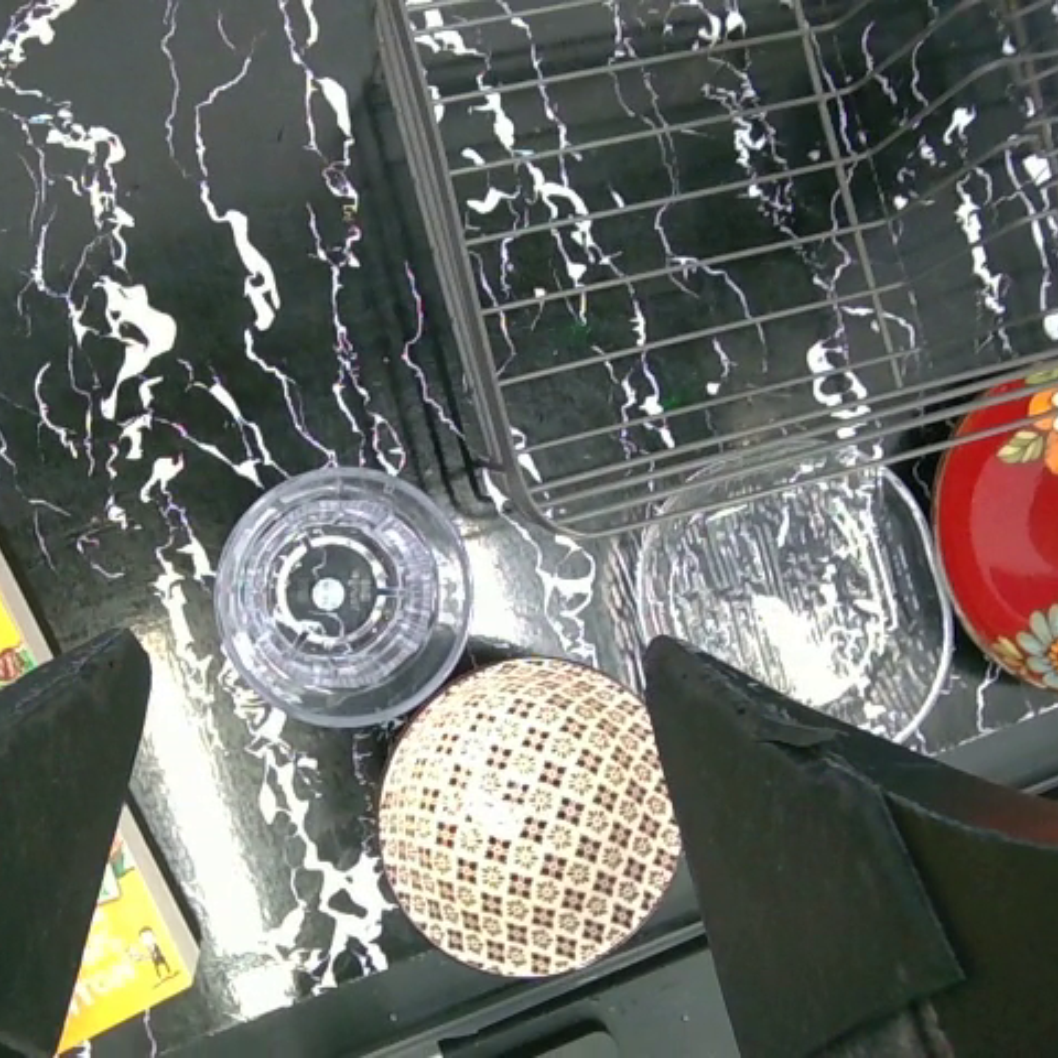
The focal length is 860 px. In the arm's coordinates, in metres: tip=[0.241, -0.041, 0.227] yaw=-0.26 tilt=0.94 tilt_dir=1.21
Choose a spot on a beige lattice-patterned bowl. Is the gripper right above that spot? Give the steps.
Beige lattice-patterned bowl: at (527, 827)
Going straight down, the gripper lands at: (333, 615)
Offset right in the picture: about 0.066 m
Offset up in the picture: about -0.072 m
Picture right, in the arm's axes = (cos(yaw), sin(yaw)) = (cos(-0.26), sin(-0.26)) = (0.966, -0.257)
Picture up, in the arm's axes = (-sin(yaw), cos(yaw)) = (0.257, 0.966)
Move = offset right * picture right + offset up * picture up = 0.066 * (0.966, -0.257) + (-0.072) * (0.257, 0.966) = (0.045, -0.087) m
Goal = tip + move = (0.241, -0.041) + (0.045, -0.087) = (0.286, -0.128) m
Length of the move = sqrt(0.045^2 + (-0.087)^2) = 0.098 m
Lined up (within 0.02 m)? 0.098 >= 0.02, so no
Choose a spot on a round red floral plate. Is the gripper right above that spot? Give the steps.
Round red floral plate: at (1021, 505)
Going straight down, the gripper lands at: (333, 615)
Offset right in the picture: about 0.327 m
Offset up in the picture: about 0.055 m
Picture right, in the arm's axes = (cos(yaw), sin(yaw)) = (cos(-0.26), sin(-0.26)) = (0.966, -0.257)
Picture up, in the arm's axes = (-sin(yaw), cos(yaw)) = (0.257, 0.966)
Move = offset right * picture right + offset up * picture up = 0.327 * (0.966, -0.257) + 0.055 * (0.257, 0.966) = (0.330, -0.031) m
Goal = tip + move = (0.241, -0.041) + (0.330, -0.031) = (0.571, -0.072) m
Length of the move = sqrt(0.330^2 + (-0.031)^2) = 0.331 m
Lined up (within 0.02 m)? 0.331 >= 0.02, so no
